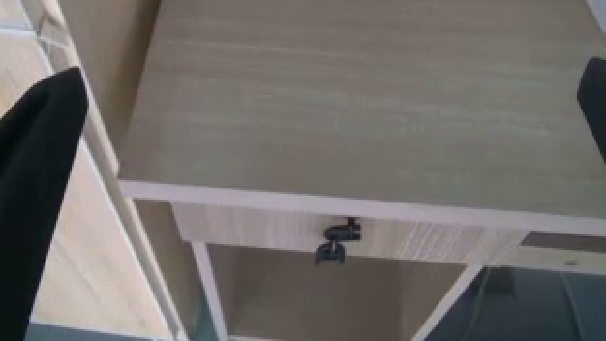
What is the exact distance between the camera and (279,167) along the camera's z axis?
1.445 feet

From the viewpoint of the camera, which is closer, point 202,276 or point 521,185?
point 521,185

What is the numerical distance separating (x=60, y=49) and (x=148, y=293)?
0.45 metres

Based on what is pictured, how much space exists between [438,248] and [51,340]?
0.73 meters

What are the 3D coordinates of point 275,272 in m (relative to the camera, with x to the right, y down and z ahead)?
(-0.043, 0.151, 0.983)

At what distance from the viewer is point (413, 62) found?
0.49m

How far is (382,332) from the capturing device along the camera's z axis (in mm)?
960

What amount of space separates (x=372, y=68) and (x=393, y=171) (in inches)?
3.50

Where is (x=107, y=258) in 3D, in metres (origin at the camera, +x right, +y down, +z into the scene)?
(-0.207, 0.092, 0.680)

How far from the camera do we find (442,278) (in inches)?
28.41

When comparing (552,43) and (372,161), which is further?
(552,43)

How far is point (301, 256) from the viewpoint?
3.250 ft

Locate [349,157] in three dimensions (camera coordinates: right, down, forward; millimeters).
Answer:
(31, -9, 448)

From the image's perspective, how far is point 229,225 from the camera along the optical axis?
1.698 feet

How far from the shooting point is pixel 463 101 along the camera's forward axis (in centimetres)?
47.8

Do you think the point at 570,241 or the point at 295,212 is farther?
the point at 570,241

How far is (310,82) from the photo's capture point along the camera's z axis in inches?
18.81

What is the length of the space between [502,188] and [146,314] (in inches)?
22.62

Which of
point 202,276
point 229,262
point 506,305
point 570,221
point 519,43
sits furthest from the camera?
point 506,305

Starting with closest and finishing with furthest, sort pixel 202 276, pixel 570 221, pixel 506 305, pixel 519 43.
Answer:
pixel 570 221 < pixel 519 43 < pixel 202 276 < pixel 506 305

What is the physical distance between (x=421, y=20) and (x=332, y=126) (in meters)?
0.13

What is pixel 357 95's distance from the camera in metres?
0.47

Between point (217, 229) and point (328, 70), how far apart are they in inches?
6.26
